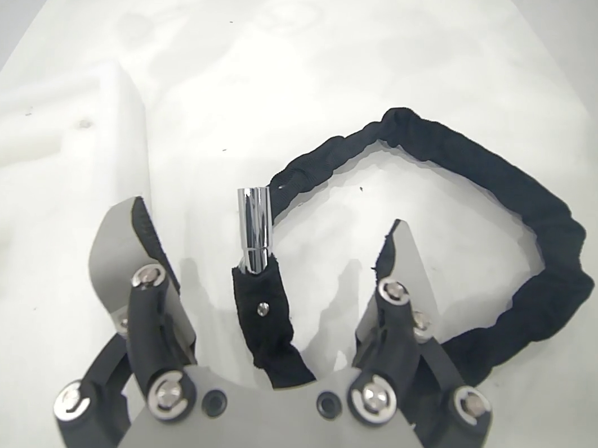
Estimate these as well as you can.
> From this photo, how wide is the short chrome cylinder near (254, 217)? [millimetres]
15 millimetres
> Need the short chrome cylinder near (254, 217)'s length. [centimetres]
4.1 centimetres
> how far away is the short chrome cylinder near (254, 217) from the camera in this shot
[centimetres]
12.5 centimetres
